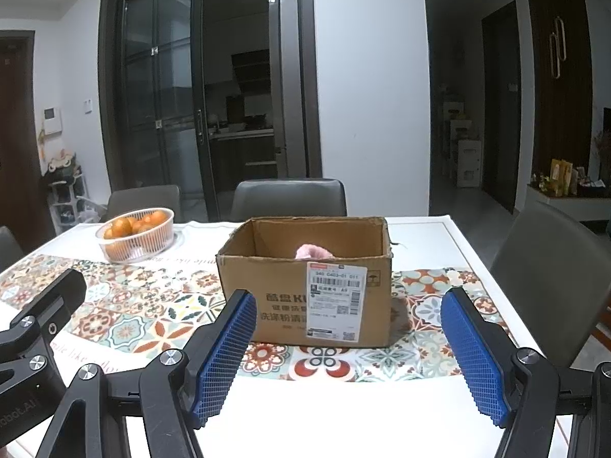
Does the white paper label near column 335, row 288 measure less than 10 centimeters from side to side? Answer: yes
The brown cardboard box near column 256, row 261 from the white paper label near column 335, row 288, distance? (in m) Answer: I'd say 0.106 meters.
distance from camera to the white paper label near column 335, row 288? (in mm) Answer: I'd estimate 386 millimeters.
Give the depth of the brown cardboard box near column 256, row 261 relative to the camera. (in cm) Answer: Close to 38.0 centimeters.
